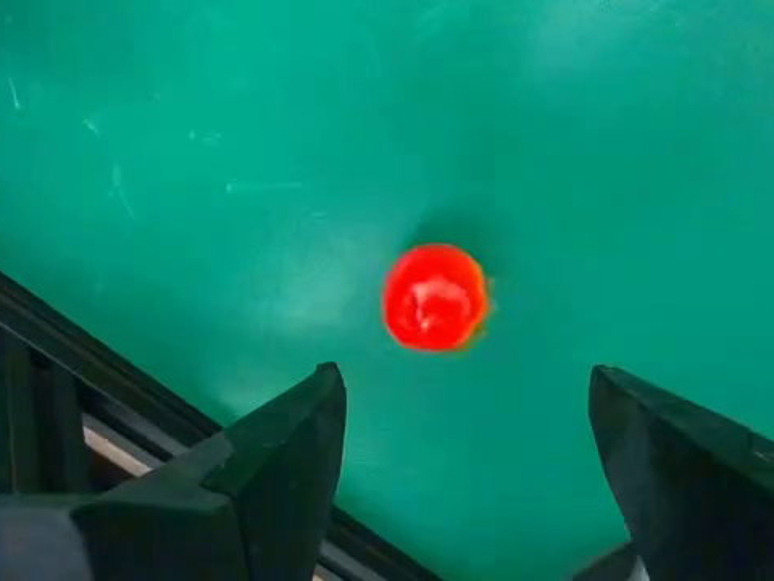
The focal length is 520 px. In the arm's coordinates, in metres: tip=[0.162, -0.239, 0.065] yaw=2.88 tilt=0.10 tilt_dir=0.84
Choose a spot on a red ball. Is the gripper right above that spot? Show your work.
Red ball: at (434, 297)
Going straight down, the gripper lands at: (465, 303)
Gap right in the image ≈ -0.009 m
Gap up in the image ≈ 0.002 m
Image right, in the arm's axes = (cos(yaw), sin(yaw)) = (cos(2.88), sin(2.88)) = (-0.966, 0.259)
Image up, in the arm's axes = (-sin(yaw), cos(yaw)) = (-0.259, -0.966)
Move = gap right · image right + gap up · image up = -0.009 · (-0.966, 0.259) + 0.002 · (-0.259, -0.966) = (0.008, -0.004) m
Goal = tip + move = (0.162, -0.239) + (0.008, -0.004) = (0.170, -0.243) m
Distance to move = √(0.008² + (-0.004)²) = 0.009 m
Lined up (within 0.02 m)? 0.009 < 0.02, so yes
